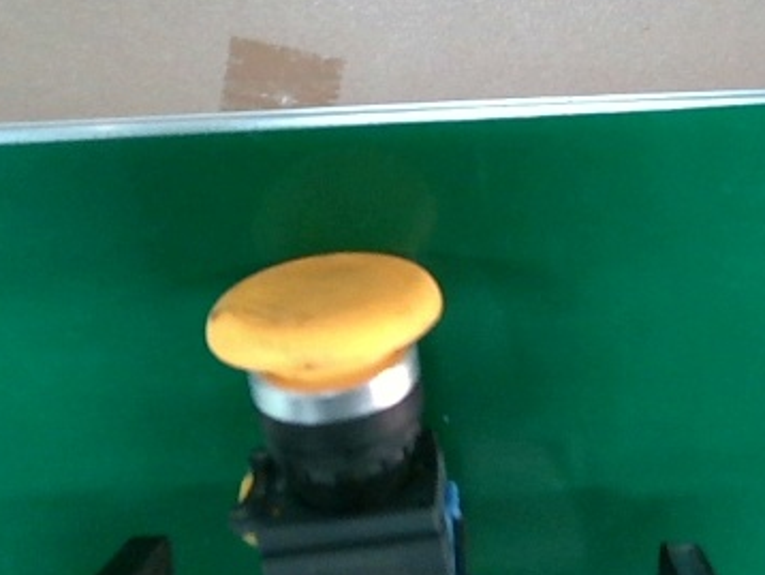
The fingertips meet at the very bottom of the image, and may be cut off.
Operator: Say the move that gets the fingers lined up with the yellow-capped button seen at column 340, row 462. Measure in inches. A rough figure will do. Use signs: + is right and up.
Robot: -1, 1
